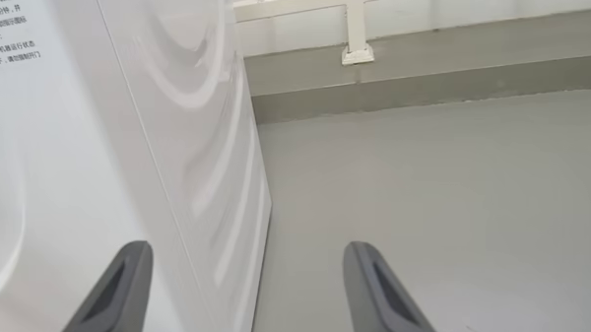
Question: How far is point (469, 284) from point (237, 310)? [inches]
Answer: approximately 13.1 inches

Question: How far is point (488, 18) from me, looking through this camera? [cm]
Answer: approximately 127.3 centimeters

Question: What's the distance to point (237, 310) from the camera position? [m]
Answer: approximately 0.570 meters

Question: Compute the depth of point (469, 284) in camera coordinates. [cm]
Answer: approximately 69.1 centimeters

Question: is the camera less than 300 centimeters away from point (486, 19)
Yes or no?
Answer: yes

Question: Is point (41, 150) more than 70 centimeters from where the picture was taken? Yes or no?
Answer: no

